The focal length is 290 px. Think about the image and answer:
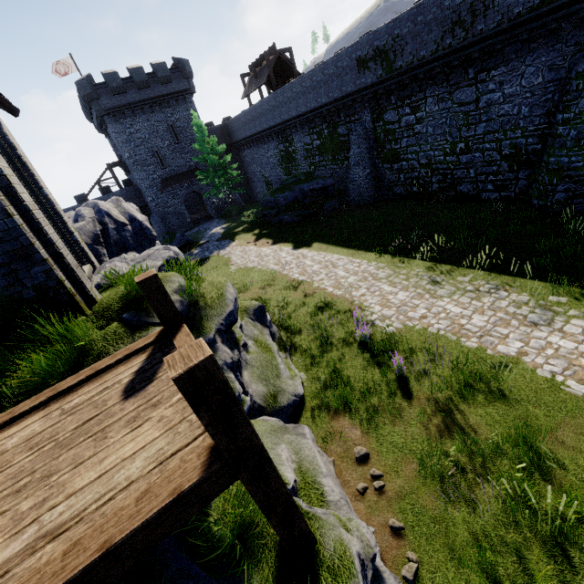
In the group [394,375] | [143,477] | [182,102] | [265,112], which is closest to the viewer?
[143,477]

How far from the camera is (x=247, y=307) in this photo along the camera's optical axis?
9781mm

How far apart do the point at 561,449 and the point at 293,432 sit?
4916 millimetres

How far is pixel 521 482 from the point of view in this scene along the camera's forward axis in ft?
16.2

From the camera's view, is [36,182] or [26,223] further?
[36,182]

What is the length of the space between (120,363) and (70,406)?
0.85 m

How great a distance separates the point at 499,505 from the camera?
4.82m

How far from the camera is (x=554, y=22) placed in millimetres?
11688

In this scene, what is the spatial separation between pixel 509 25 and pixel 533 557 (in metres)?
18.5

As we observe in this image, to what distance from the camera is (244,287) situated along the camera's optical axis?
14836 mm

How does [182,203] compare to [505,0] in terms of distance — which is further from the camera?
[182,203]

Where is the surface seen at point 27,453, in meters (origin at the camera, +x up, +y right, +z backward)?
(-1.98, -3.24, -3.59)

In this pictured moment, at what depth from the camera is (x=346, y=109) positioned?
22.5 metres

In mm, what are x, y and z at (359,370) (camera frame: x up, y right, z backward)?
(-2253, 1915, -8336)

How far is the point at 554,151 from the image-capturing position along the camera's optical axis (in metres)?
12.7

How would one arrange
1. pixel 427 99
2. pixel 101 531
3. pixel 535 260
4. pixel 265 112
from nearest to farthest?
pixel 101 531 → pixel 535 260 → pixel 427 99 → pixel 265 112

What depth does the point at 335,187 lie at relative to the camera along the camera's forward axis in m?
27.9

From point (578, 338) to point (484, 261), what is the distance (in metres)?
4.69

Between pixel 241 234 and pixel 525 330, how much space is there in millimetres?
22573

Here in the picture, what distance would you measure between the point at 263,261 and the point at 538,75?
52.5 ft

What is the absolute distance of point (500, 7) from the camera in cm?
1264

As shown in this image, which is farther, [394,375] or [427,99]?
[427,99]

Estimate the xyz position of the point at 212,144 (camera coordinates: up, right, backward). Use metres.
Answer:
(15.01, -8.13, -29.75)
